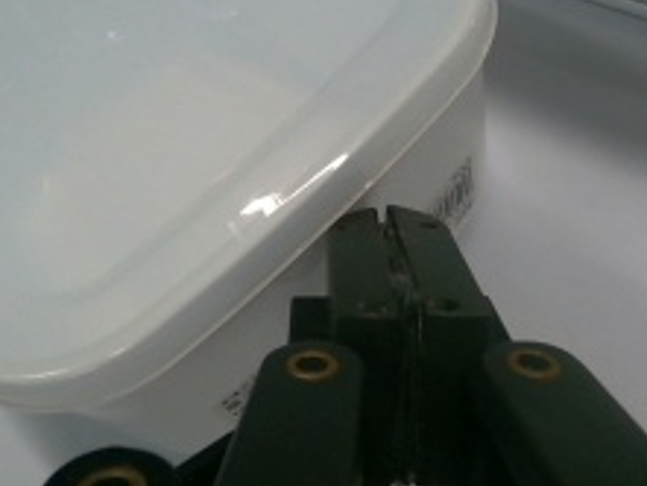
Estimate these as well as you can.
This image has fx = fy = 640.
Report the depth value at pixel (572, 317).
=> About 14.0 centimeters.
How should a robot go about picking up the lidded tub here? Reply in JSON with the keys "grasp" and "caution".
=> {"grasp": "Open the jaws and take hold of the lid's overhanging rim together with the side wall, or support the tub from beneath if the jaws can't span it.", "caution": "Don't lift by the lid alone, as it could pop off, and squeeze gently so the thin-looking plastic doesn't bend."}
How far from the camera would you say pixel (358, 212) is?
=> About 10.7 centimeters.
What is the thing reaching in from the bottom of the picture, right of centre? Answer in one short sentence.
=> It is a dark gripper with its two jaws nearly closed.
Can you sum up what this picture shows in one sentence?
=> A dark robotic gripper with brass-coloured rings at its joints is right up against the side of a whitish plastic tub with a translucent lid, which sits on a pale surface.
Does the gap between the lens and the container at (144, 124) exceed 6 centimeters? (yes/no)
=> Yes.
